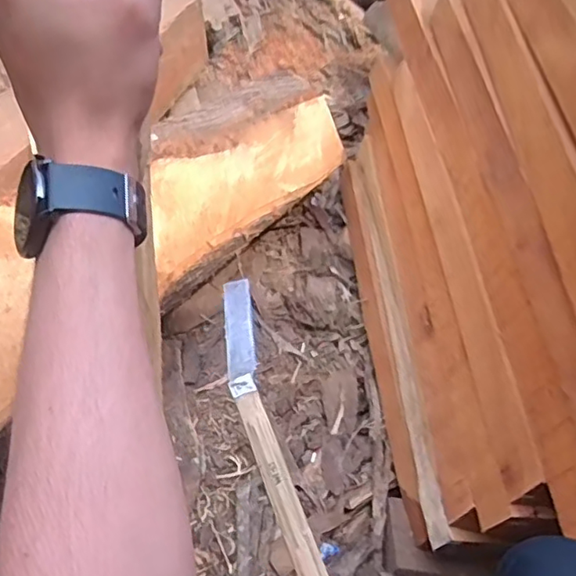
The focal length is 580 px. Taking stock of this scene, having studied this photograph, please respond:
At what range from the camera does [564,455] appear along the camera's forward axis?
65.6 cm

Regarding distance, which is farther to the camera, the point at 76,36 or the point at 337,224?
the point at 337,224

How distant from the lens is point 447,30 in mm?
1201

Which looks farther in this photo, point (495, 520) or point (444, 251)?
point (444, 251)

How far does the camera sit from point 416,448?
0.95 m

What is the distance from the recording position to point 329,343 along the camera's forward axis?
48.43 inches

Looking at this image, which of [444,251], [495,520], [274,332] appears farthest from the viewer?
[274,332]

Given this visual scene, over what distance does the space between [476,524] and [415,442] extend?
188 millimetres

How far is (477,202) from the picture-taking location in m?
0.95

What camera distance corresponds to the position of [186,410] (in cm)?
102.5

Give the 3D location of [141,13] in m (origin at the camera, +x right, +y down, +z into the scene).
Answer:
(-0.065, -0.116, 0.263)

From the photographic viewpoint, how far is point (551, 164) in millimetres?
809

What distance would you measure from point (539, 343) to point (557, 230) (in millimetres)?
135

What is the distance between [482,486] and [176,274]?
55.4 centimetres

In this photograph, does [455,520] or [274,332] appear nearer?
[455,520]

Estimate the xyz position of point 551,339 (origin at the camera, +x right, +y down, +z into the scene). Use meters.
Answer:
(0.297, 0.067, 0.716)

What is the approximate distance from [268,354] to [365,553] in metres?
0.43

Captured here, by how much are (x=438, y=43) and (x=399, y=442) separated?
74.6cm

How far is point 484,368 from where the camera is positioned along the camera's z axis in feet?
2.72

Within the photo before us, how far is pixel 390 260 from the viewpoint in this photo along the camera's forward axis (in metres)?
1.20

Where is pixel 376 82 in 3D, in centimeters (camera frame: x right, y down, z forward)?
(18.7, -45.4, 145.4)

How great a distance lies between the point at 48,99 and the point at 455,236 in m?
0.81

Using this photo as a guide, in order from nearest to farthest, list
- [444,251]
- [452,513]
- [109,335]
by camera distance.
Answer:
[109,335]
[452,513]
[444,251]
